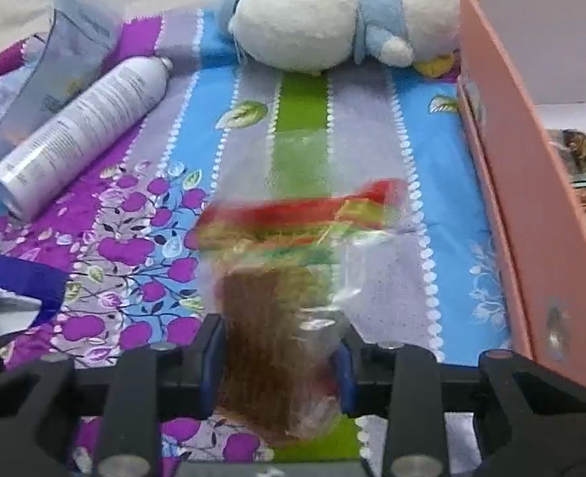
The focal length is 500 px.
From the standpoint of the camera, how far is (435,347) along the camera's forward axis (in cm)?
26.3

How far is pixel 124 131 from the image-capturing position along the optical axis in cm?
46.5

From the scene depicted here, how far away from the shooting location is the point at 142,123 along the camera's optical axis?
1.561 feet

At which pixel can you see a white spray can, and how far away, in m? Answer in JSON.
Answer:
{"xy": [82, 133], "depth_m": 0.421}

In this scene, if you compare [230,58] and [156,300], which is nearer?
[156,300]

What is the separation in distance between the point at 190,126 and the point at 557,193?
0.350m

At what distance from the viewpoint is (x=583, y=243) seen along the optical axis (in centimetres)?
15.0

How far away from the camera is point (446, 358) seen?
10.14 inches

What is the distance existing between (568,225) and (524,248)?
6.7 cm

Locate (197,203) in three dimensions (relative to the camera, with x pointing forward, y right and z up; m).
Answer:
(0.383, -0.074, 0.027)

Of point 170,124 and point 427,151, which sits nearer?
point 427,151

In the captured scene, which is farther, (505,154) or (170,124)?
(170,124)

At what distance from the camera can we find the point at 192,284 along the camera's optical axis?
0.329 meters

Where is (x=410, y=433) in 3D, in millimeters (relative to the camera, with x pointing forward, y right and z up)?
(68, 17, -29)

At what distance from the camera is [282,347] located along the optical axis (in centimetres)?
12.7

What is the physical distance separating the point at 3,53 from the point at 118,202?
37.9 centimetres

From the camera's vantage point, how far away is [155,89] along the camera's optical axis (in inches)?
18.97

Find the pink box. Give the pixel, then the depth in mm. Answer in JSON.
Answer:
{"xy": [500, 167], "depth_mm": 273}

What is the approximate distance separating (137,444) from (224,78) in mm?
480
